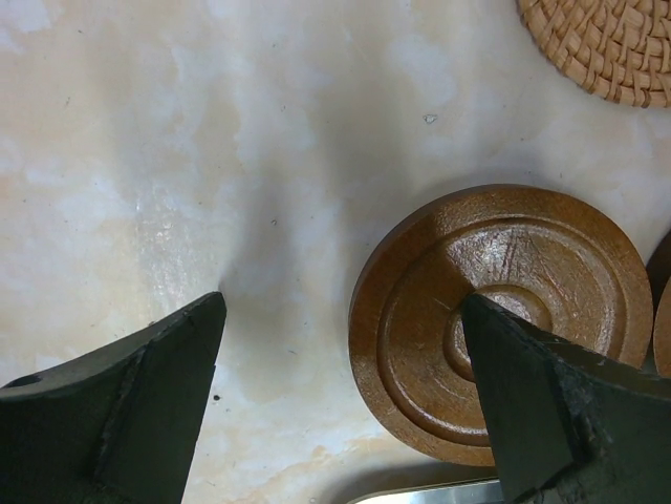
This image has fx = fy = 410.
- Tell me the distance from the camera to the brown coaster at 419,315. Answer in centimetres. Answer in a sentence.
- The range from the camera to the brown coaster at 419,315 is 14.6 cm.
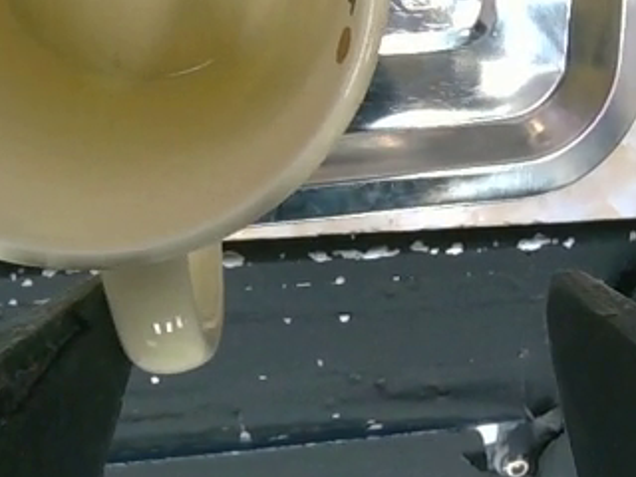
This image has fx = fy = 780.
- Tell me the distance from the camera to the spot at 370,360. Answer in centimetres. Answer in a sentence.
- The range from the camera to the spot at 370,360 is 23.3 cm.
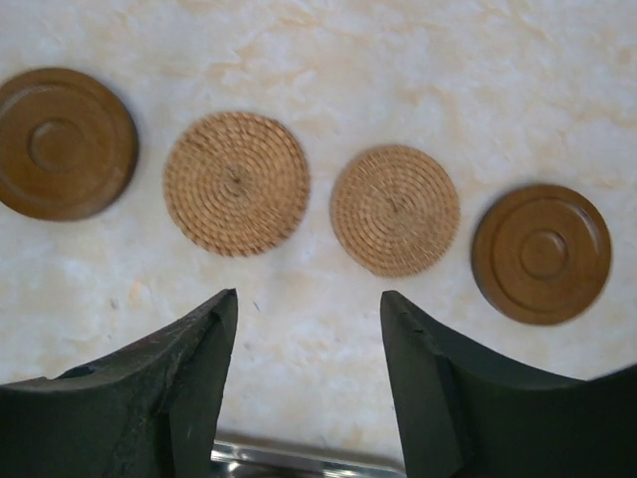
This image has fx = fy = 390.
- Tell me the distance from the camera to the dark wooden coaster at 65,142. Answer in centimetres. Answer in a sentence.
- The range from the camera to the dark wooden coaster at 65,142 is 27.8 cm.
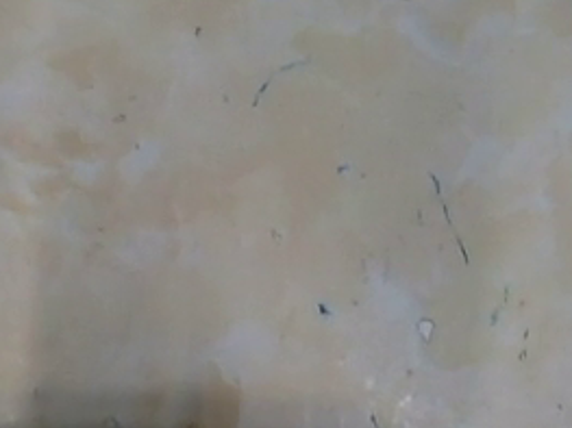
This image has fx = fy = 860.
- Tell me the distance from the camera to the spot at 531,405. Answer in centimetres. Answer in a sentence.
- The range from the camera to the spot at 531,405 is 21.8 cm.
